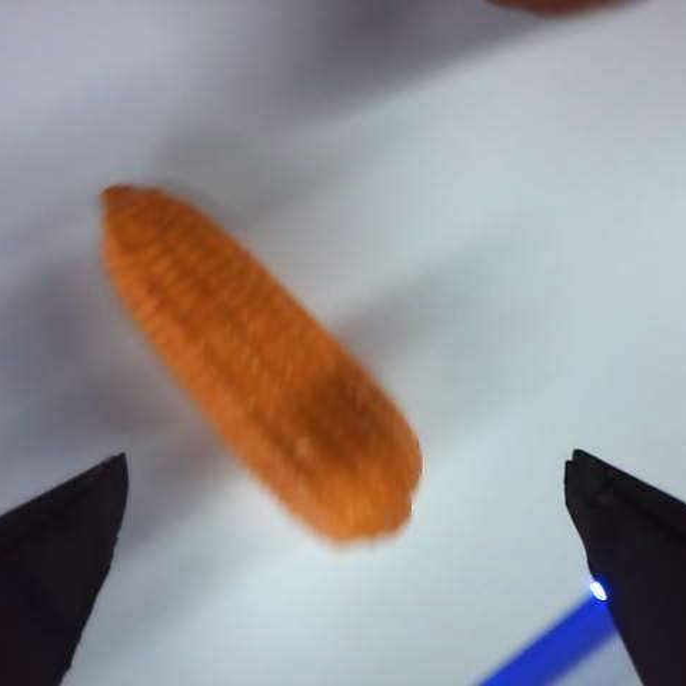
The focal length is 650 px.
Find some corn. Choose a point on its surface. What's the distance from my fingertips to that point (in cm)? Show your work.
Where the fingertips would meet: pixel (349, 475), depth ≈ 13.3 cm
Corn: pixel (262, 365), depth ≈ 18.4 cm
Forward = object depth − fingertip depth = 18.4 − 13.3 = 5.1 cm
Right of the fingertips ≈ -2.5 cm
Down from the fingertips ≈ -2.1 cm
Distance = √(forward² + right² + down²) = √(5.1² + (-2.5)² + (-2.1)²) = 6.1 cm
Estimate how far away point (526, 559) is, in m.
0.261
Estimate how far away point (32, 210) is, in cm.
22.6
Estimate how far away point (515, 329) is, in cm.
25.9
